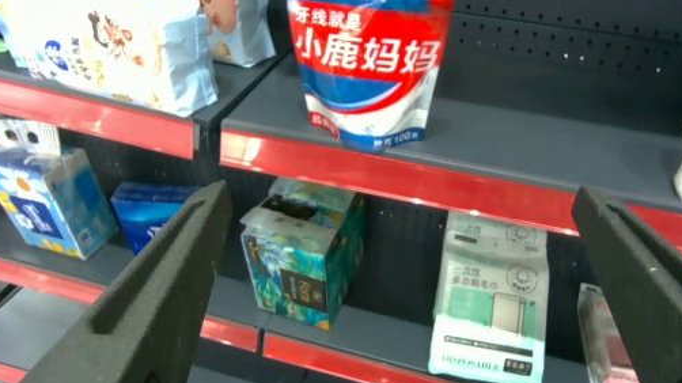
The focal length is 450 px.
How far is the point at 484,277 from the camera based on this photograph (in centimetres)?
68.5

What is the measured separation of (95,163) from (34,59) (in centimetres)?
47.0

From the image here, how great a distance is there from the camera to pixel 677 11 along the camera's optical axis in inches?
21.01

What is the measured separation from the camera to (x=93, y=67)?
0.482m

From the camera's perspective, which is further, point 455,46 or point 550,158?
point 455,46

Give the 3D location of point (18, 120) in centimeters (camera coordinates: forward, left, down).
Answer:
(78.1, 52.4, -11.4)

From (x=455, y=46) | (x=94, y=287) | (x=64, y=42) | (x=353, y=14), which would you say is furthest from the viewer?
(x=94, y=287)

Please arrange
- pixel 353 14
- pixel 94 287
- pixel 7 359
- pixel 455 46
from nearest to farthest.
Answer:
pixel 353 14
pixel 455 46
pixel 94 287
pixel 7 359

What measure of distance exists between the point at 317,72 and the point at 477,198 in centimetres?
19.1

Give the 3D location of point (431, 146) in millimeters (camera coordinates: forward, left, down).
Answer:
(452, -92, -45)

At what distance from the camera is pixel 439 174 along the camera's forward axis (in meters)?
0.427

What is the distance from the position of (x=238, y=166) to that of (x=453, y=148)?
22.2 cm

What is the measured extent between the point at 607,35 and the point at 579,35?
34mm

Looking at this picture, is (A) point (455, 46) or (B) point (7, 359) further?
(B) point (7, 359)

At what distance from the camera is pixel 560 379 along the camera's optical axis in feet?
2.157

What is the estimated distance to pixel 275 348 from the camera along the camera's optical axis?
0.708 metres

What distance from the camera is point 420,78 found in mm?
410

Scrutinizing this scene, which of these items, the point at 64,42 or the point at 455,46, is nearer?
the point at 64,42

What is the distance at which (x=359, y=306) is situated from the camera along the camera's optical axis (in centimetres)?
75.6

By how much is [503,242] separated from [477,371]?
21.2cm

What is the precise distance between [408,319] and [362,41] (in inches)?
19.54

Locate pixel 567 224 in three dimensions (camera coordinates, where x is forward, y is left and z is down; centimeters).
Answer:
(40.2, -21.0, 3.1)

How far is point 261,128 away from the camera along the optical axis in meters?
0.472
